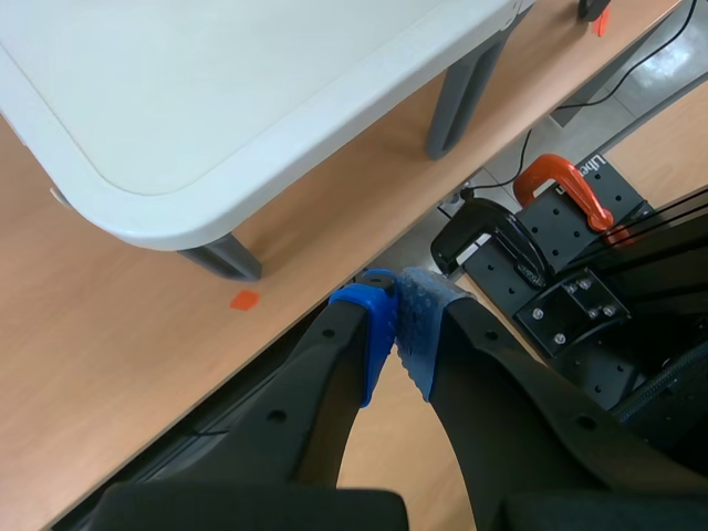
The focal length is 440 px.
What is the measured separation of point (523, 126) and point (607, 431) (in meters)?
0.48

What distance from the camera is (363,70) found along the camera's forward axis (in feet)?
0.79

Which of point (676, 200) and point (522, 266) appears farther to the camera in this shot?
point (522, 266)

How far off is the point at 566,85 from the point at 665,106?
0.11 meters

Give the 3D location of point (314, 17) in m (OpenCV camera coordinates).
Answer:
(-0.025, -0.147, 0.246)

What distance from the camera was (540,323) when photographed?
1.356 feet

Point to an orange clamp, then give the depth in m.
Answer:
(564,183), 0.435 m

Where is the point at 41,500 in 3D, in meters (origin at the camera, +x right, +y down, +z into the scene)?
(-0.306, 0.219, 0.417)

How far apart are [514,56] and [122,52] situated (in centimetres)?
42.0

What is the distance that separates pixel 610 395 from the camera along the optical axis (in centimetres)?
41.3

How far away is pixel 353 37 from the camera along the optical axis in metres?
0.24

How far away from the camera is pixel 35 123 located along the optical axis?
229 mm

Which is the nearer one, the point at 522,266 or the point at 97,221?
the point at 97,221

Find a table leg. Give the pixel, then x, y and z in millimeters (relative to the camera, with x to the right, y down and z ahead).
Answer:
(465,93), at (89, -151, 361)

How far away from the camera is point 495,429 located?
84 mm

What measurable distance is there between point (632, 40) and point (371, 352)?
581mm

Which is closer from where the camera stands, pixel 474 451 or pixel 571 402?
pixel 571 402

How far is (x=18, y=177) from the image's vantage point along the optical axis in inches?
18.44

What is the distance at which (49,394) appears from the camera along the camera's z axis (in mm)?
431
